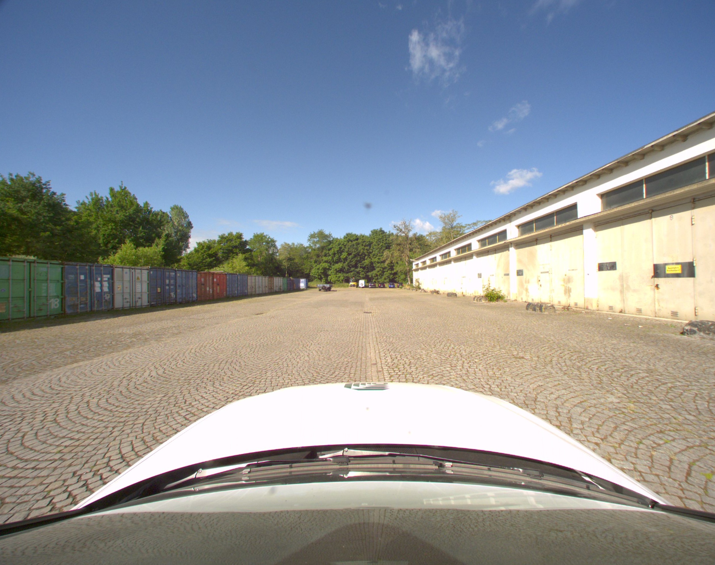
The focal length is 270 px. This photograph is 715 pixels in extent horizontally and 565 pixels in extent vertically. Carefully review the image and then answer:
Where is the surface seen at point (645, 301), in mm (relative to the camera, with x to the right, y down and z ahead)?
(9878, 700, 9340)

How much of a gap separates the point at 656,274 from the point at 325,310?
44.8 feet

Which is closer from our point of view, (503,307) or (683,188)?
(683,188)

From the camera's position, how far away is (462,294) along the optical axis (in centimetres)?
2671

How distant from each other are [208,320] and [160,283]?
9.72m

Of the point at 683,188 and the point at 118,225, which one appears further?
the point at 118,225

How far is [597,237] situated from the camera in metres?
11.2

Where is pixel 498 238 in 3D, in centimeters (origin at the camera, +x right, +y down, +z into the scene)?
(998, -306, 1967)

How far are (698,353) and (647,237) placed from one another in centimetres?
632

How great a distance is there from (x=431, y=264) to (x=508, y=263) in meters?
20.4

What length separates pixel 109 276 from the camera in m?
14.7

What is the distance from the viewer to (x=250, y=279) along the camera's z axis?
33.5 metres

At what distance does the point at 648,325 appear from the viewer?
7665mm

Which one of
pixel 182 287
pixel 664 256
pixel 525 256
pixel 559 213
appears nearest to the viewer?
pixel 664 256

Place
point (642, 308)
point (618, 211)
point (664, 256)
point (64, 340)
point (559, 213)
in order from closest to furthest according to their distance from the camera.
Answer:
point (64, 340), point (664, 256), point (642, 308), point (618, 211), point (559, 213)

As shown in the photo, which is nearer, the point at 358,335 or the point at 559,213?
the point at 358,335

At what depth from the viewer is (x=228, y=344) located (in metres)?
6.77

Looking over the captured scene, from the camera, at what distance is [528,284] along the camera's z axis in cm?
1607

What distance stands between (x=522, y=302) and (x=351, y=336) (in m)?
13.2

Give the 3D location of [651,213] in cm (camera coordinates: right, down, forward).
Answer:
(980, -227, 908)

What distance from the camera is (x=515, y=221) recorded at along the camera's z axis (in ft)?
56.0

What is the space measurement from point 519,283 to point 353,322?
12.3m

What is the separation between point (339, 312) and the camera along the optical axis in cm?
1455
